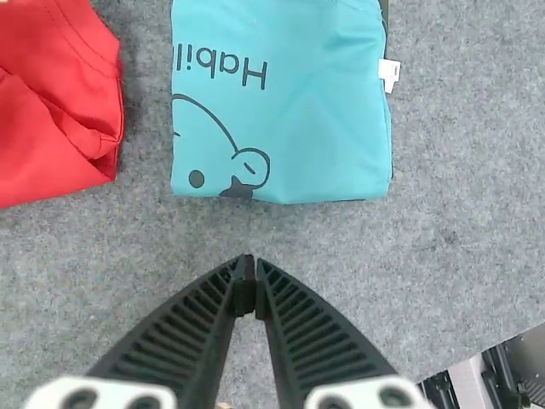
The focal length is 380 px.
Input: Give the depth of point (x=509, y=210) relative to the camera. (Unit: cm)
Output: I'd estimate 34.4 cm.
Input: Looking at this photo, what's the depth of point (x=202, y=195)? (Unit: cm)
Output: It's 23.5 cm away.
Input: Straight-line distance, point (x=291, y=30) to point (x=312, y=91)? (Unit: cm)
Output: Estimated: 4.6 cm.
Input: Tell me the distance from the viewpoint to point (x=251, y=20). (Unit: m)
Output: Approximately 0.259 m.
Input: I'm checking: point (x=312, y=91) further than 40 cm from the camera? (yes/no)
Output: No.
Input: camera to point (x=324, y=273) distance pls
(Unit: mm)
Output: Point (x=324, y=273) sits about 297 mm away.
